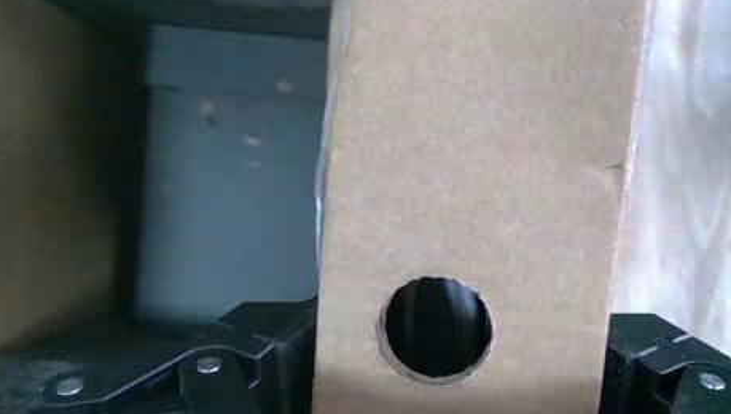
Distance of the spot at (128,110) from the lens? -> About 0.548 metres.
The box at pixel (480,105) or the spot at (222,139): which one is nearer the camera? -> The box at pixel (480,105).
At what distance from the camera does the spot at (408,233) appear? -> About 0.116 metres.
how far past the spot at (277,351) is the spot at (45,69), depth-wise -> About 0.326 metres.
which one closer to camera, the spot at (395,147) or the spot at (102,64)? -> The spot at (395,147).
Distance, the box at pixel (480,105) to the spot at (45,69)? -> About 0.400 metres.
